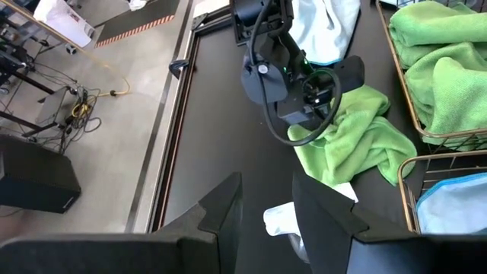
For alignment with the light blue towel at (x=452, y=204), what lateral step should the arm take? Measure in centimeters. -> 24.2 centimeters right
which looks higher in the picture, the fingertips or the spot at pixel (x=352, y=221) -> the fingertips
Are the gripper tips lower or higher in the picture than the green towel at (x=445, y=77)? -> lower
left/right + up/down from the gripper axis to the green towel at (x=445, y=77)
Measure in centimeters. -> 24.9 centimeters right / 2.4 centimeters up
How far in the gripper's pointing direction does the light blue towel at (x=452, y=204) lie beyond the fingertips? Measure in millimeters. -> 158 millimeters
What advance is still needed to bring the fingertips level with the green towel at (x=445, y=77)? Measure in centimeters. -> 23.1 centimeters
